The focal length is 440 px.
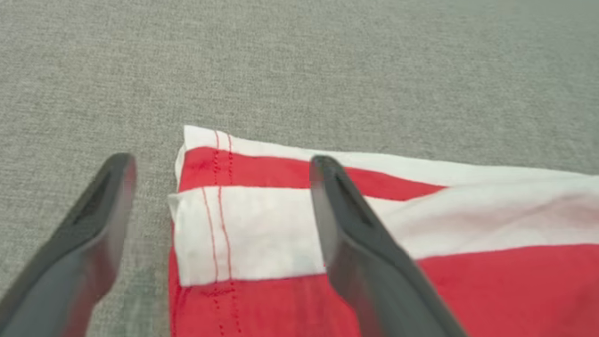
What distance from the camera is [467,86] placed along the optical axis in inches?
9.23

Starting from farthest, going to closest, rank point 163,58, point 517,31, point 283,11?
point 517,31 > point 283,11 > point 163,58

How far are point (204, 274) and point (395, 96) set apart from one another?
13.6cm

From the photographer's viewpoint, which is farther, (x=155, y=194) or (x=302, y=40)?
(x=302, y=40)

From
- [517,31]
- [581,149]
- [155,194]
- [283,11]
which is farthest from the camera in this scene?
[517,31]

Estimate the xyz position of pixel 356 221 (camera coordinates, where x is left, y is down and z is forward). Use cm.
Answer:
(-1.1, 1.0, 9.0)

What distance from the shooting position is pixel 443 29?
0.274 metres

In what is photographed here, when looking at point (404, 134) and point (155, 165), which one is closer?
point (155, 165)

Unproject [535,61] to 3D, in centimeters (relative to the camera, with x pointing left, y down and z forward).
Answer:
(-13.1, -6.1, 27.1)

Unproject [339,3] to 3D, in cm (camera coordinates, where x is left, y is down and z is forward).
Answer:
(-2.4, -10.3, 27.6)

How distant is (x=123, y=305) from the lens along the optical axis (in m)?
0.123

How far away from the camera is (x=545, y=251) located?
0.525ft

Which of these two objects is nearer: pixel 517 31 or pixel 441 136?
pixel 441 136

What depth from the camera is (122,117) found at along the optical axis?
16.7 cm

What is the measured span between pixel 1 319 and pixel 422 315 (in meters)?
0.064

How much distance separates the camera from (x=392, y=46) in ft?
0.810

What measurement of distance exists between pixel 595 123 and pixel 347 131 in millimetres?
131

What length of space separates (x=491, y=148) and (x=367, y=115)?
54 mm

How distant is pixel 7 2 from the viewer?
200 mm

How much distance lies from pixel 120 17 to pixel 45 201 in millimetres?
119

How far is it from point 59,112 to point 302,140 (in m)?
0.101

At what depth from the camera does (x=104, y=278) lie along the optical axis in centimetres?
7.7

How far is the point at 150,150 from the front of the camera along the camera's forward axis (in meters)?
0.160
